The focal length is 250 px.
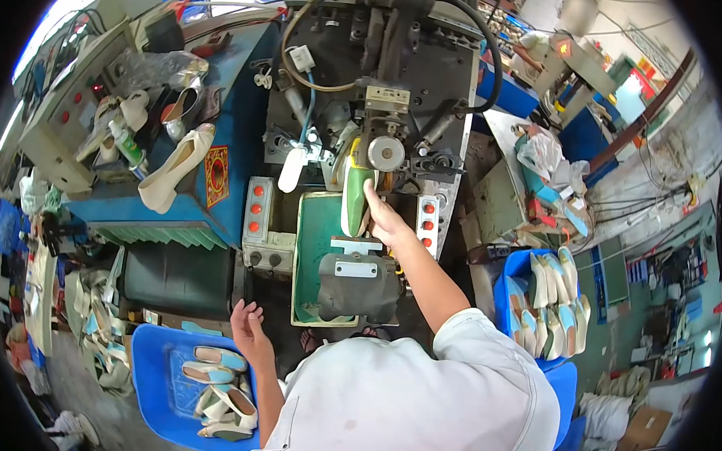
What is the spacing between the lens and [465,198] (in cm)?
117.9

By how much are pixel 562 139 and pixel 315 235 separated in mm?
2021

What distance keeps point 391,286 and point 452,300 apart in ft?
0.452

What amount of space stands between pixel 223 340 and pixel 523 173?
1318mm

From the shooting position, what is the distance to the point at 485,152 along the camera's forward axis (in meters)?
1.271

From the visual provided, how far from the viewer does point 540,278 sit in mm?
787

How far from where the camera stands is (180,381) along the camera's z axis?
0.677 m

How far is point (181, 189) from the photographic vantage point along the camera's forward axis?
0.433 metres

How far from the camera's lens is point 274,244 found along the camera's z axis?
0.795 metres

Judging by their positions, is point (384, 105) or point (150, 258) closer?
point (384, 105)

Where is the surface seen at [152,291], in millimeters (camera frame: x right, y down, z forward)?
(-894, 281, 739)

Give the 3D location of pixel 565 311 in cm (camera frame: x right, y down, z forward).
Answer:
(85.1, 35.7, 70.8)

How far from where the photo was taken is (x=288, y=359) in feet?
4.060

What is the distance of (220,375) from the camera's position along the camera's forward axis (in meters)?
0.640

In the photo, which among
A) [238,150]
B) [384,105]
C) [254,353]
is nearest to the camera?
[384,105]

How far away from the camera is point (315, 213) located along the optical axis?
2.491 feet

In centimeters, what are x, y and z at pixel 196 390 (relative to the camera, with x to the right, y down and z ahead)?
(-70.4, 70.6, 69.1)

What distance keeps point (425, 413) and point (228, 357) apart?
2.614 ft

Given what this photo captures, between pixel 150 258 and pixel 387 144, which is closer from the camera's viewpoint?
pixel 387 144

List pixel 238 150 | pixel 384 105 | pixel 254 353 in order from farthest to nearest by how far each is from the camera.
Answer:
pixel 238 150
pixel 254 353
pixel 384 105

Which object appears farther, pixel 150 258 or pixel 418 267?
pixel 150 258

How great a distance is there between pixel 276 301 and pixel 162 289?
60.1cm

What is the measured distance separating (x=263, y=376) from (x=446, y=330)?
37.7 centimetres
